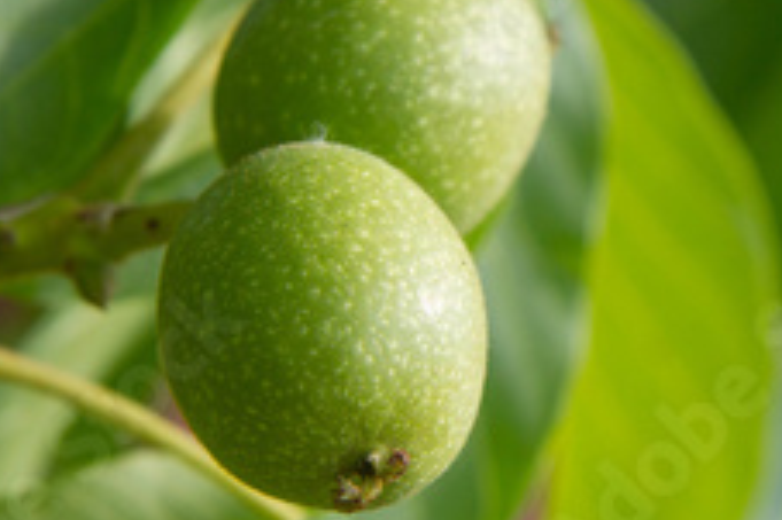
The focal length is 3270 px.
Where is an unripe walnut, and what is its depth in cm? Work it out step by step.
Pixel: (322, 328)
Edge pixels: (263, 153), (384, 504)
Span in pixels = √((384 − 263)² + (504 − 153)²) = 371 px
Real span ≈ 4.0 cm
Depth = focal length × real span ÷ span in pixels = 3270 × 4.0 ÷ 371 = 35.3 cm
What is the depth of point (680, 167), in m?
0.511
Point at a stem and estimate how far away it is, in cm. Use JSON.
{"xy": [180, 445], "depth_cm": 40.7}
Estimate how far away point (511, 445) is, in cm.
46.4
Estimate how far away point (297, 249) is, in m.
0.352
